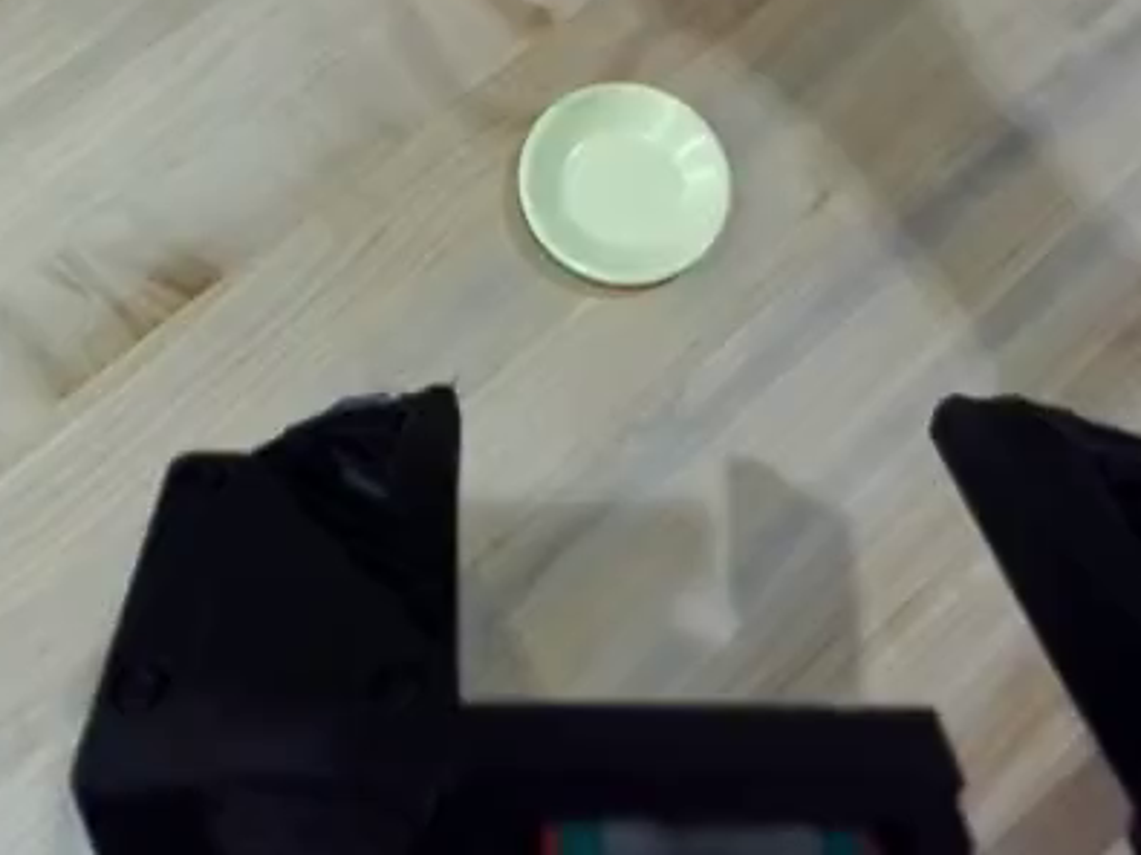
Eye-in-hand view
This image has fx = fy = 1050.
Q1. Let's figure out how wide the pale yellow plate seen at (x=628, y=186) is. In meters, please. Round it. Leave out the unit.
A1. 0.08

